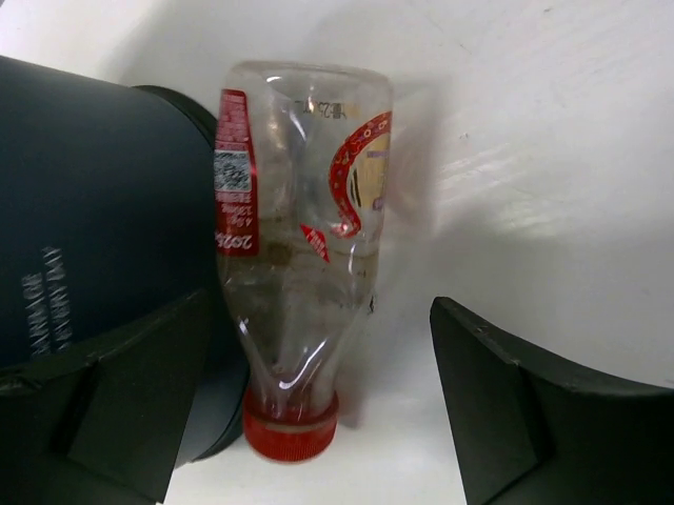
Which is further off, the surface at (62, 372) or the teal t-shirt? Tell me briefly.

I don't see a teal t-shirt.

I want to know how far the surface at (522, 101) is from the camera. Give it in cm. Tell me briefly.

13.8 cm or so.

At which pixel can you see a red-capped bottle, and how far away, in cm?

(295, 242), 14.2 cm

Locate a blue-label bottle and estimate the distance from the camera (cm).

I'd need a view that shows the blue-label bottle, and this one doesn't.

Which of the surface at (68, 380) or the surface at (326, 424) is the shorter distance from the camera? Tell me briefly.

Should be the surface at (68, 380).

